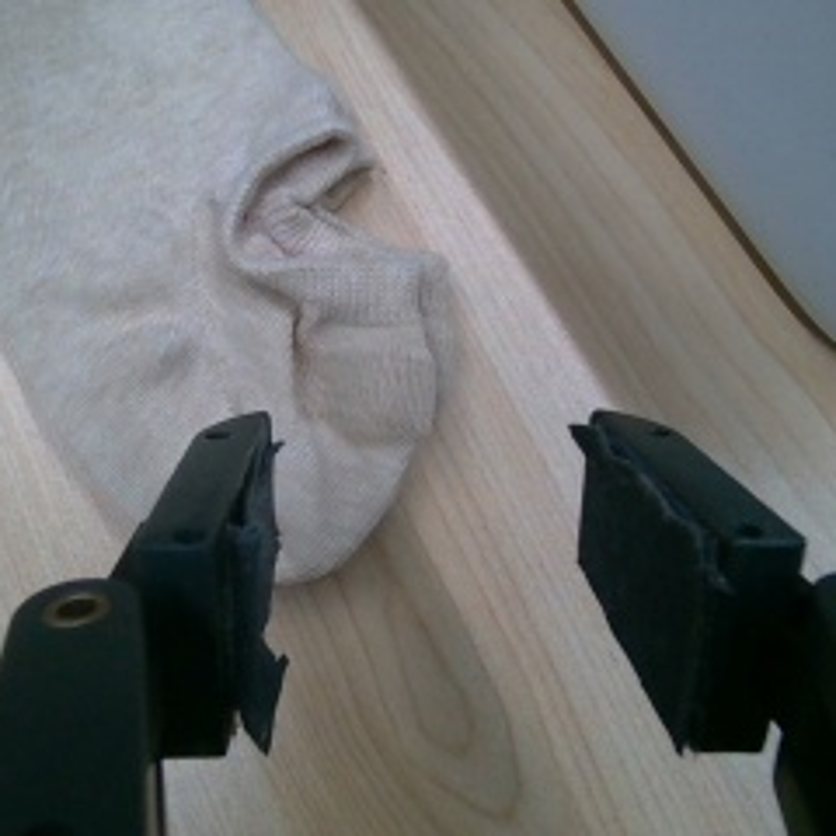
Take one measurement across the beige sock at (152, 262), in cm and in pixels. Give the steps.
Actual size ~ 8.8 cm
Opposite edges: (1, 341), (363, 153)
Size in the image = sqrt((363 - 1)**2 + (341 - 153)**2) = 408 px
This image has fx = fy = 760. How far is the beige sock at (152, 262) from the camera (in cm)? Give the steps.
Depth = focal length * actual size / size in the image = 760 * 8.8 / 408 = 16.4 cm
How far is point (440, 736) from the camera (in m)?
0.140
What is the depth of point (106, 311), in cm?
16.1
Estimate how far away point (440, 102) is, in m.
0.175
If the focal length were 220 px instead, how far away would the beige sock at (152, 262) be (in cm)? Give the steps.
Depth = focal length * actual size / size in the image = 220 * 8.8 / 408 = 4.7 cm
